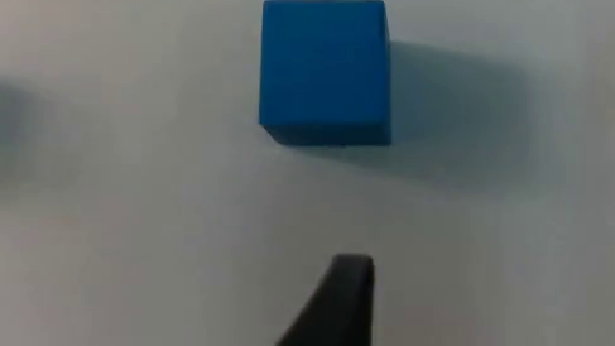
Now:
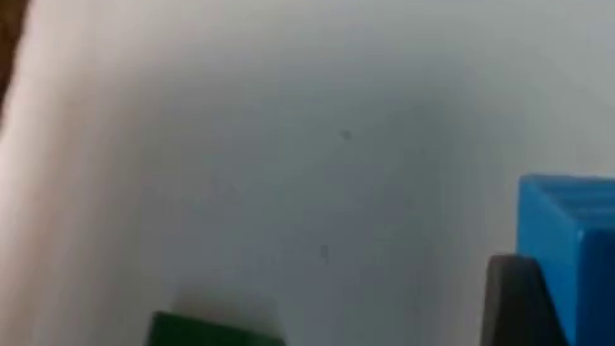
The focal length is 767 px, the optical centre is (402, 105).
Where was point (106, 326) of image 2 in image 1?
out of view
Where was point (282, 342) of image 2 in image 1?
out of view
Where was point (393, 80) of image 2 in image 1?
out of view
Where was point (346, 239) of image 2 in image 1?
out of view
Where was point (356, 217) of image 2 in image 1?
out of view
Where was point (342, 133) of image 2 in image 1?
out of view
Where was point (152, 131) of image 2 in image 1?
out of view
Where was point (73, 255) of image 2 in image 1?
out of view
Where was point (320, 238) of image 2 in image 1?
out of view
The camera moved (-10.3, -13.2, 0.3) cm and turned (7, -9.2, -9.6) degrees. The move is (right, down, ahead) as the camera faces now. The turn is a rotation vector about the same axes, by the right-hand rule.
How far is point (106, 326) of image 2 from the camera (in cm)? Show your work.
In image 1: out of view, so can't triangulate
Estimated depth ≈ 41.4 cm
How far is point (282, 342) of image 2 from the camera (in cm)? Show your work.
In image 1: out of view, so can't triangulate
Estimated depth ≈ 38.8 cm
